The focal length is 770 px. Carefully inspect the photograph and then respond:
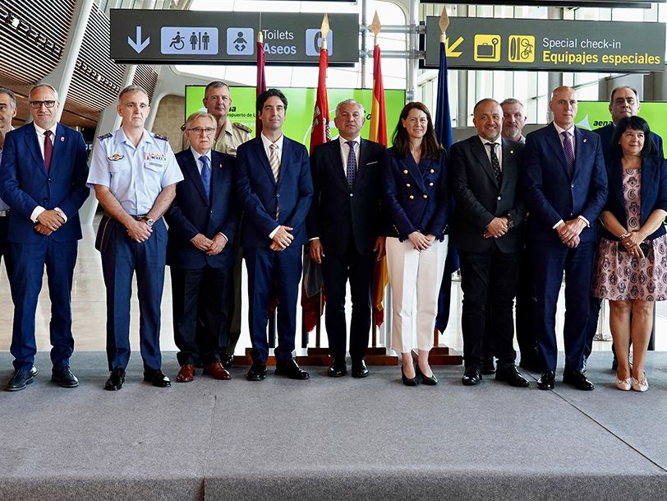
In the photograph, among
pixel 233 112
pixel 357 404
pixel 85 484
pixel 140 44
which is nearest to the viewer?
pixel 85 484

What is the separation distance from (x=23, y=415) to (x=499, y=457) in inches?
79.4

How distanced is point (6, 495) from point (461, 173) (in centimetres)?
259

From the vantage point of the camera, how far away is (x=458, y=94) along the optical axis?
766 inches

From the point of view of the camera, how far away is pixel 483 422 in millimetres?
3406

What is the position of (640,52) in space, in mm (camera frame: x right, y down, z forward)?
(2608, -1688, 6474)

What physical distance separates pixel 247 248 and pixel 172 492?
166cm

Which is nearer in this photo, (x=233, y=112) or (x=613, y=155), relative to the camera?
(x=613, y=155)

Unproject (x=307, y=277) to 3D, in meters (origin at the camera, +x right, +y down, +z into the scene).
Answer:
(-0.15, 0.15, 4.48)

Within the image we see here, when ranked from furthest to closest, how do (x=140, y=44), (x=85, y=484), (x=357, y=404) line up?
(x=140, y=44) → (x=357, y=404) → (x=85, y=484)

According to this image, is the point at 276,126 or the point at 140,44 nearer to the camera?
the point at 276,126

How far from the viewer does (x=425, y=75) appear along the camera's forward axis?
79.3ft

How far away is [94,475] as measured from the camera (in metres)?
2.66

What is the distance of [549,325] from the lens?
4.05 meters

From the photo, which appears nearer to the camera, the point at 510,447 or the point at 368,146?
the point at 510,447

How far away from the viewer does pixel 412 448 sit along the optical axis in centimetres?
302

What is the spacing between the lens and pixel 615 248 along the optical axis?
404 cm

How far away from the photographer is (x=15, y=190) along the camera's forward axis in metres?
3.79

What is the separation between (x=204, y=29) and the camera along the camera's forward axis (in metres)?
5.52

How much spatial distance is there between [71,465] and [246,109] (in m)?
4.84

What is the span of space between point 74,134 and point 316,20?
8.16 feet

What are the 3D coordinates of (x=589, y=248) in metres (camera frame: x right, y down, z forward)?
(1.33, -0.01, 4.04)

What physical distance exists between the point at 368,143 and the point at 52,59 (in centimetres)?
1082
